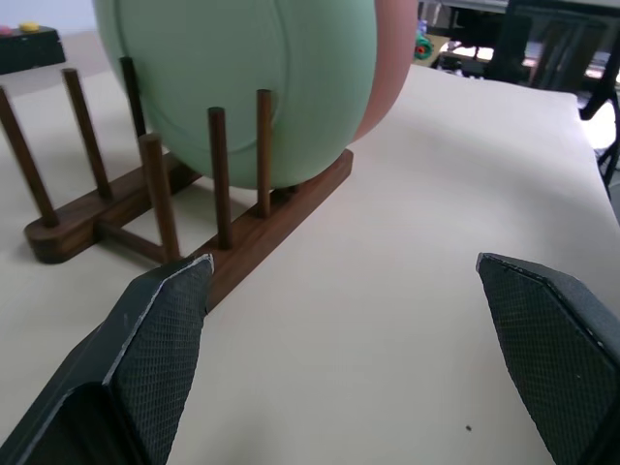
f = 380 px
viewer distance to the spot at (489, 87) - 25.1 inches.
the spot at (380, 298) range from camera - 8.9 inches.
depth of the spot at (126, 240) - 9.4 inches.
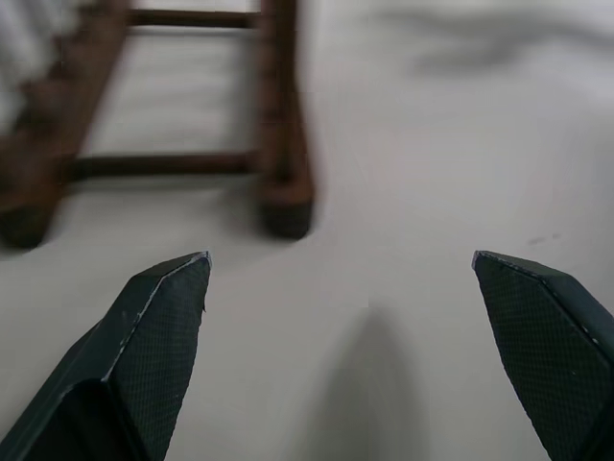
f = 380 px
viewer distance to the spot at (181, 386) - 3.1 inches.
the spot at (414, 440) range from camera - 4.1 inches.
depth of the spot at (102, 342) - 2.4 inches.
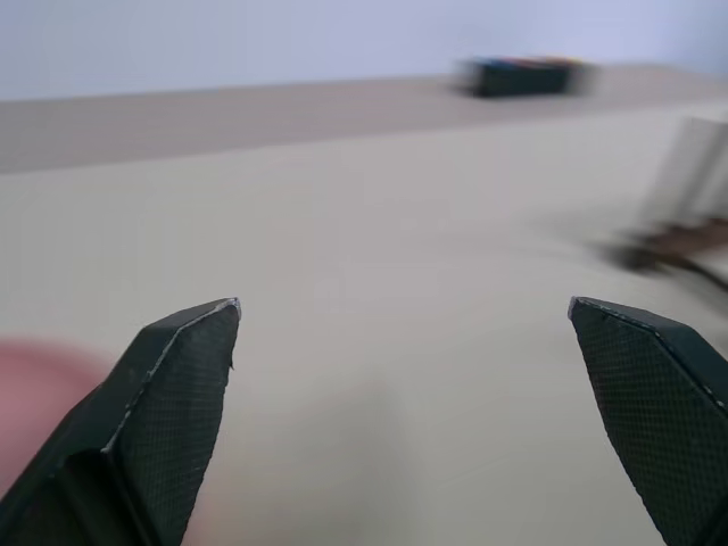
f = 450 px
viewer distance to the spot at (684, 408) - 2.6 inches.
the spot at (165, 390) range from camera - 2.6 inches.
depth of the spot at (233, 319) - 3.8 inches.
